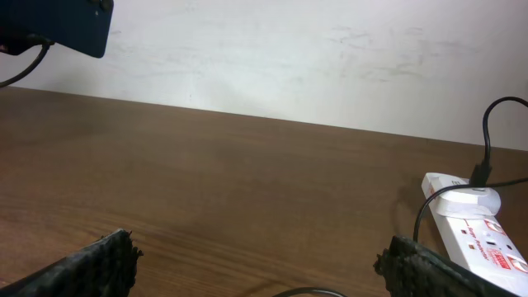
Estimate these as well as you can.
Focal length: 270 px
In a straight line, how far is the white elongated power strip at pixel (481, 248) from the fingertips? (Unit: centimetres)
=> 30.5 centimetres.
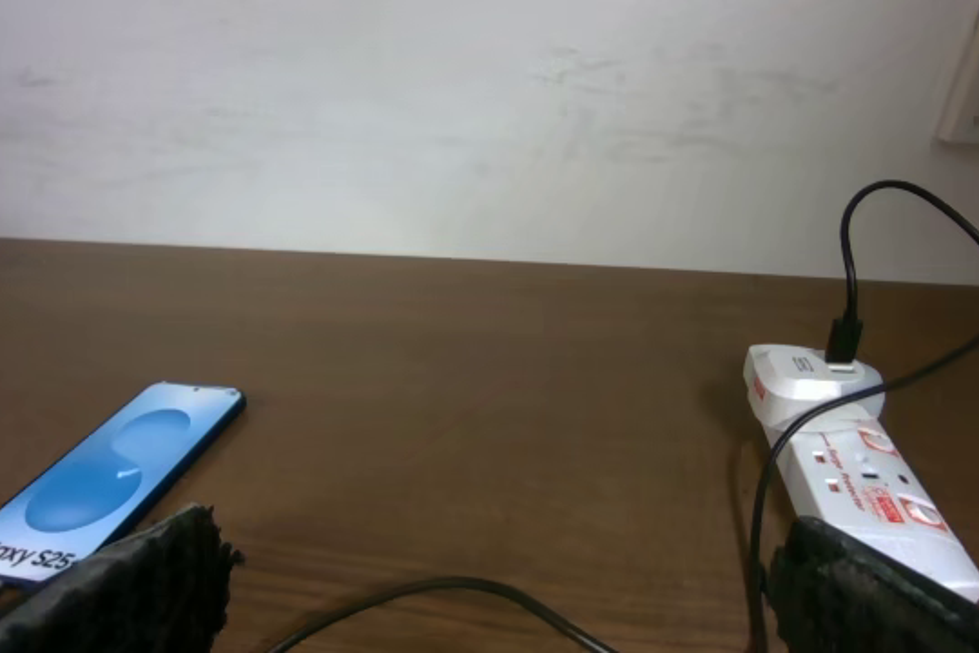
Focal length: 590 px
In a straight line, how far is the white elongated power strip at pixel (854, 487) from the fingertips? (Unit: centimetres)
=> 28.3 centimetres.
